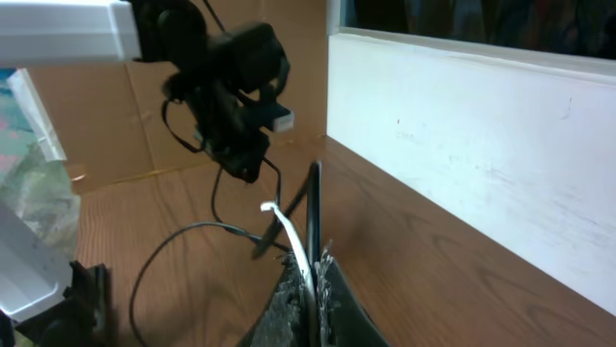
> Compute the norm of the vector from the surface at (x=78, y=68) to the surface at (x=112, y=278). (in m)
About 0.509 m.
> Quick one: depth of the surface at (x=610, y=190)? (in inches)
Somewhere near 18.9 in.
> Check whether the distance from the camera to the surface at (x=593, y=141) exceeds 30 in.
No.
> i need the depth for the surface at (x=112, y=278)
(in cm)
That's 60.1 cm.
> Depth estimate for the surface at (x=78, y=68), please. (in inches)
It's 29.5 in away.
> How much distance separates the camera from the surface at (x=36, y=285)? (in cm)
33.0 cm from the camera.
